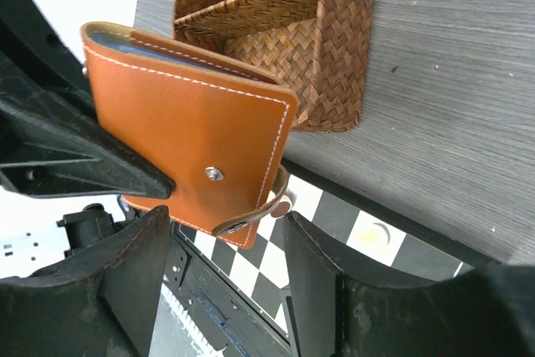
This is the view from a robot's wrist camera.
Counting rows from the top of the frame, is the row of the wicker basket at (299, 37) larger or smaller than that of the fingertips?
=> Smaller.
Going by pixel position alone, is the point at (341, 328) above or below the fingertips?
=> Below.
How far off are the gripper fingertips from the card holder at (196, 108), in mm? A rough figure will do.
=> 55 millimeters.
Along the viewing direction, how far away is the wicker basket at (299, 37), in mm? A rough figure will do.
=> 324 millimeters.
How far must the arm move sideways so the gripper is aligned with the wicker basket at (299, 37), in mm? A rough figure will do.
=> Right 70 millimeters.
